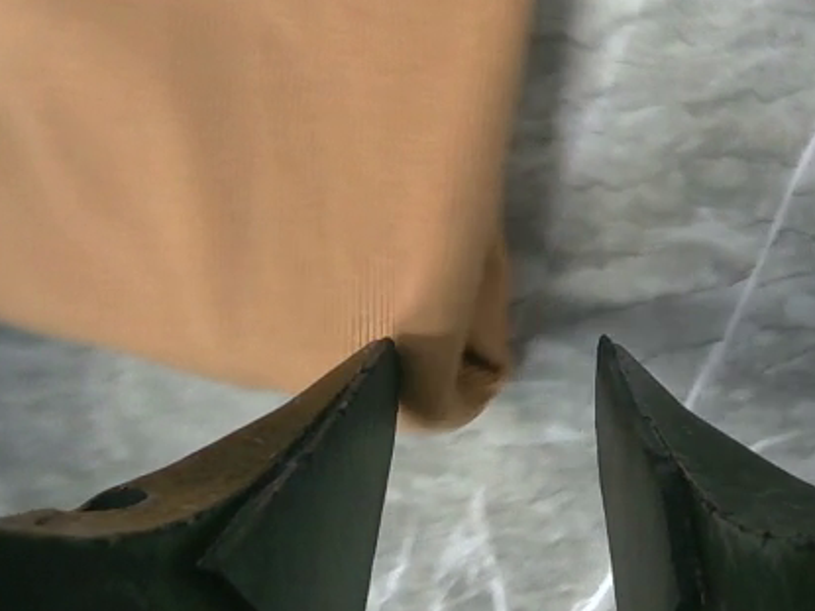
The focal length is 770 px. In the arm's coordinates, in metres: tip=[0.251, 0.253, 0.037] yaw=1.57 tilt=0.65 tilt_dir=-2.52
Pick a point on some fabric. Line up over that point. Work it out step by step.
Fabric: pixel (201, 44)
Where the gripper would land: (540, 316)
Offset right in the picture ≈ -0.073 m
Offset up in the picture ≈ 0.056 m
Picture right, in the arm's axes = (cos(yaw), sin(yaw)) = (cos(1.57), sin(1.57)) = (0.001, 1.000)
Picture up, in the arm's axes = (-sin(yaw), cos(yaw)) = (-1.000, 0.001)
Move = offset right × picture right + offset up × picture up = -0.073 × (0.001, 1.000) + 0.056 × (-1.000, 0.001) = (-0.056, -0.073) m
Target = tip + move = (0.251, 0.253) + (-0.056, -0.073) = (0.195, 0.180) m
Length of the move = √((-0.056)² + (-0.073)²) = 0.092 m
Lined up to begin with (within 0.02 m)? 0.092 ≥ 0.02, so no
